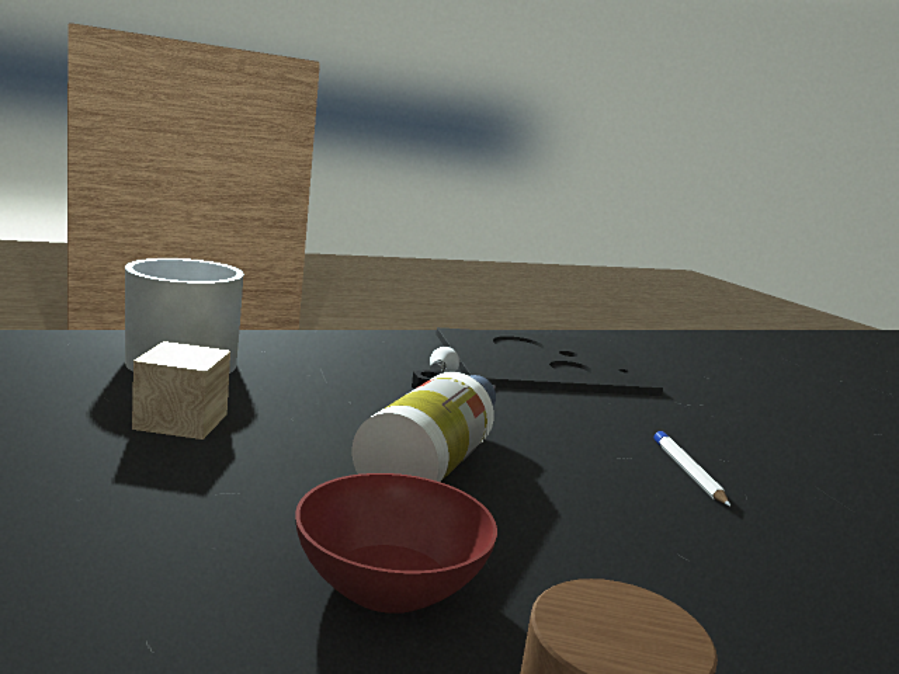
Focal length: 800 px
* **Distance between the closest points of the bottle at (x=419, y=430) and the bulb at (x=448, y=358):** 3.5 in
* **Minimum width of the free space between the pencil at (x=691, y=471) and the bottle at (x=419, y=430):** 5.2 in
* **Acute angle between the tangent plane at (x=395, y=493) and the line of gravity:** 21 deg
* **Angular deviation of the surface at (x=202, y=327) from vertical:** 1 deg
